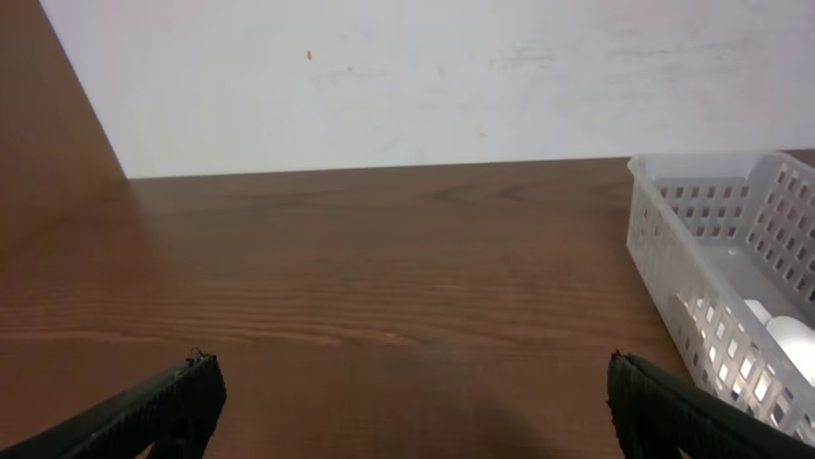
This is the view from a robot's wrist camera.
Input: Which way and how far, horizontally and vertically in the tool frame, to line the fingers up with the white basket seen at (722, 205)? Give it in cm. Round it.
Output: You'd move 28 cm right and 7 cm down.
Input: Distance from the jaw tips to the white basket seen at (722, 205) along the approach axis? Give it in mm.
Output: Still 275 mm.
